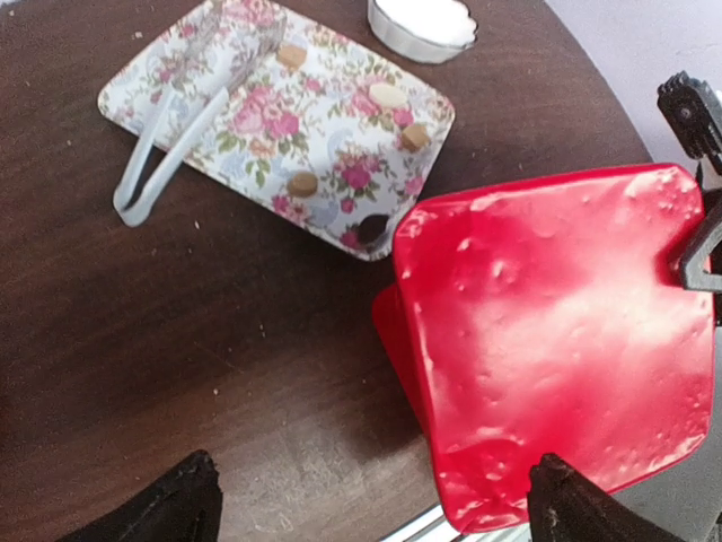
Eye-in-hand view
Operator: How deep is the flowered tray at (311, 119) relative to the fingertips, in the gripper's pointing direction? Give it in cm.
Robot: 29.0 cm in the pointing direction.
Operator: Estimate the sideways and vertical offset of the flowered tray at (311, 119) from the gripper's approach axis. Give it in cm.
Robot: It's 5.8 cm to the left and 8.9 cm up.
